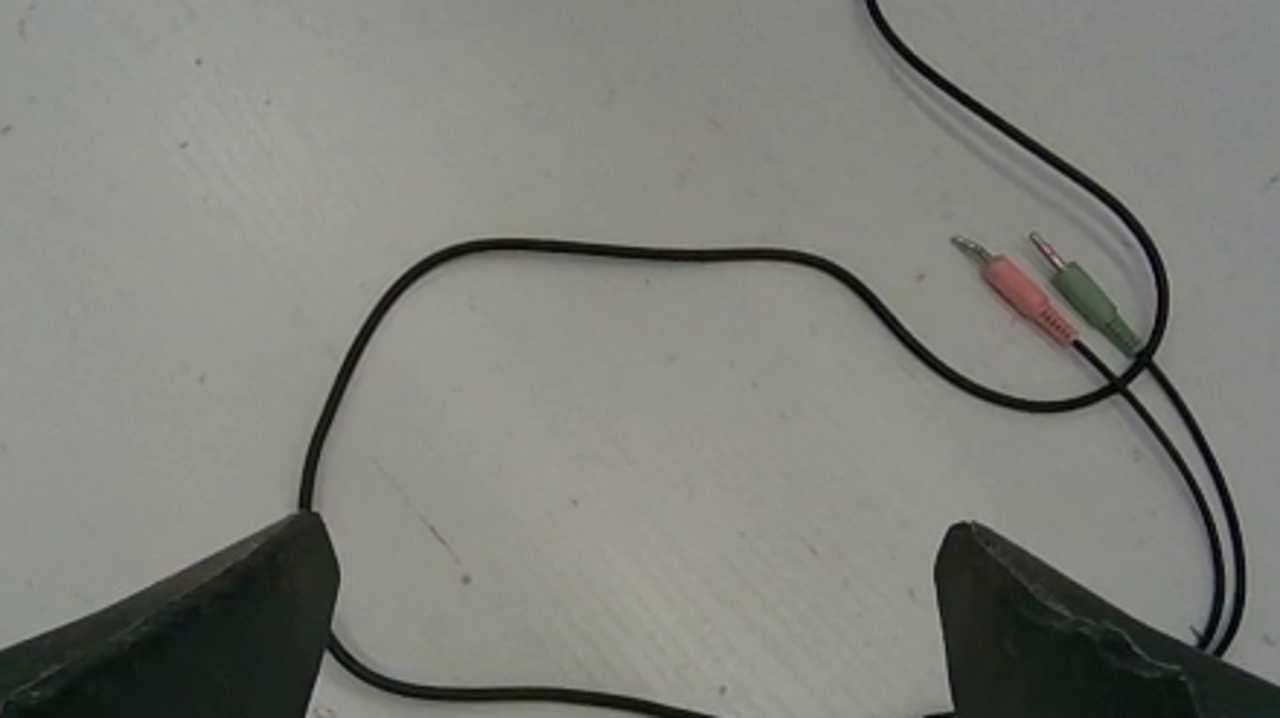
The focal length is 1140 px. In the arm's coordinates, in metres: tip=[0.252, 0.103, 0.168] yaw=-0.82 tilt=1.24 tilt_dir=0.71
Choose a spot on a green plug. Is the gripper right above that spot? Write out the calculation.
Green plug: at (1077, 289)
Spot straight below the gripper: (577, 691)
Error right in the picture ≈ 0.144 m
Error up in the picture ≈ 0.119 m
Picture right, in the arm's axes = (cos(yaw), sin(yaw)) = (cos(-0.82), sin(-0.82)) = (0.682, -0.731)
Picture up, in the arm's axes = (-sin(yaw), cos(yaw)) = (0.731, 0.682)
Move = error right × picture right + error up × picture up = 0.144 × (0.682, -0.731) + 0.119 × (0.731, 0.682) = (0.185, -0.024) m
Goal = tip + move = (0.252, 0.103) + (0.185, -0.024) = (0.437, 0.079) m
Length of the move = √(0.185² + (-0.024)²) = 0.187 m
Lined up (within 0.02 m)? 0.187 ≥ 0.02, so no
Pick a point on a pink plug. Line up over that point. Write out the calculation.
Pink plug: at (1008, 277)
Spot straight below the gripper: (577, 691)
Error right in the picture ≈ 0.121 m
Error up in the picture ≈ 0.121 m
Picture right, in the arm's axes = (cos(yaw), sin(yaw)) = (cos(-0.82), sin(-0.82)) = (0.682, -0.731)
Picture up, in the arm's axes = (-sin(yaw), cos(yaw)) = (0.731, 0.682)
Move = error right × picture right + error up × picture up = 0.121 × (0.682, -0.731) + 0.121 × (0.731, 0.682) = (0.171, -0.006) m
Goal = tip + move = (0.252, 0.103) + (0.171, -0.006) = (0.423, 0.097) m
Length of the move = √(0.171² + (-0.006)²) = 0.171 m
Lined up before moving (within 0.02 m)? 0.171 ≥ 0.02, so no
